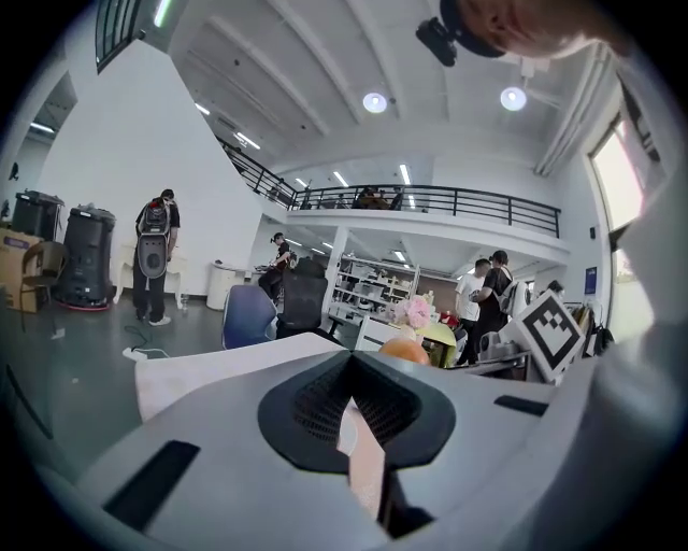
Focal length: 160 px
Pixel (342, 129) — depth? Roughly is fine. around 439 cm
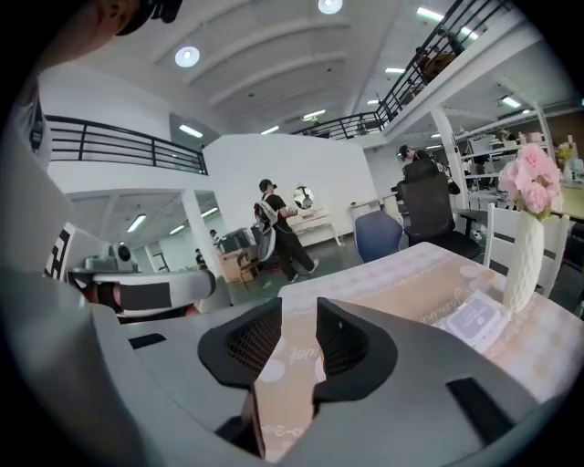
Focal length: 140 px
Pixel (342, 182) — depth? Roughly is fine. around 283 cm
